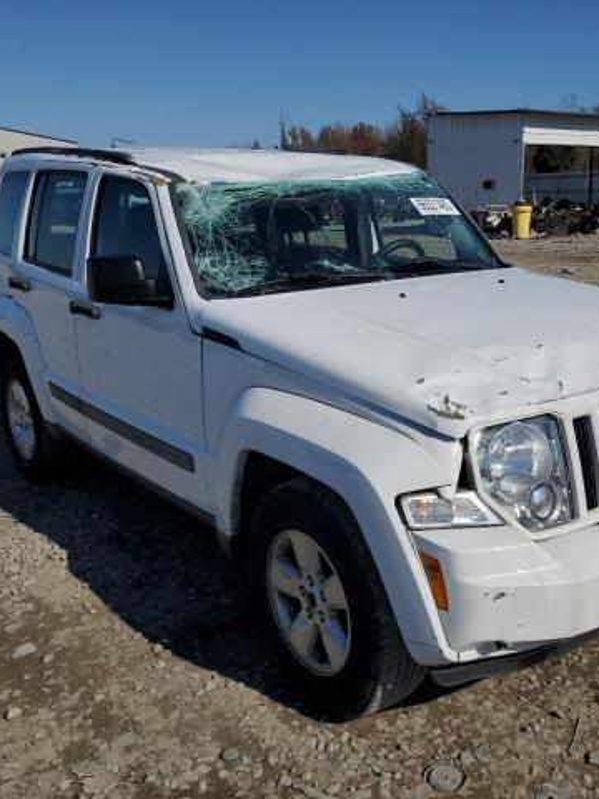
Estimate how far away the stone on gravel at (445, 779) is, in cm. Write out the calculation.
Edges: (424, 778), (466, 778)
Real size ≈ 13.5 cm
Size in the image = 466 − 424 = 42 px
Focal length ≈ 840 px
Depth = focal length × real size ÷ size in the image = 840 × 13.5 ÷ 42 = 270.0 cm
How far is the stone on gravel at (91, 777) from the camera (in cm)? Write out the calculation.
Edges: (72, 773), (114, 773)
Real size ≈ 14.0 cm
Size in the image = 114 − 72 = 42 px
Depth = focal length × real size ÷ size in the image = 840 × 14.0 ÷ 42 = 280.0 cm
